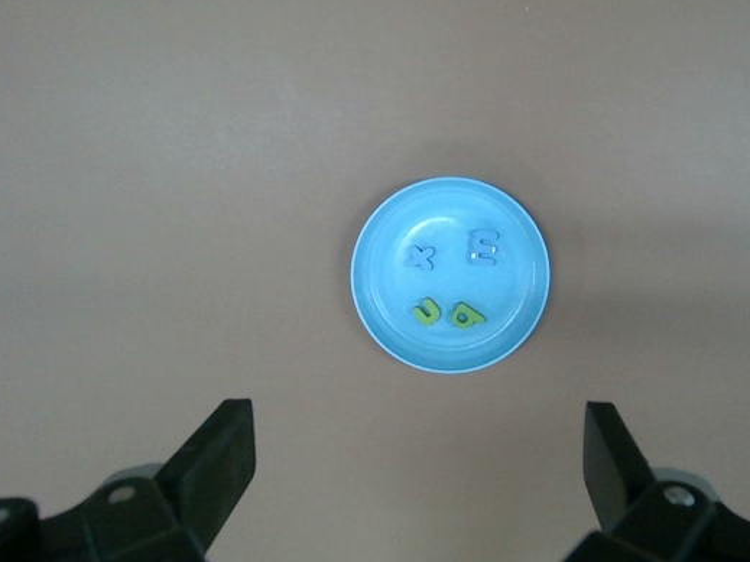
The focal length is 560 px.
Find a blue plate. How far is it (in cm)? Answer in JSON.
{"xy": [451, 257], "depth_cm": 58.2}
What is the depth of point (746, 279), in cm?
59.9
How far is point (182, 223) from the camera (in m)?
0.576
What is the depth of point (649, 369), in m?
0.603
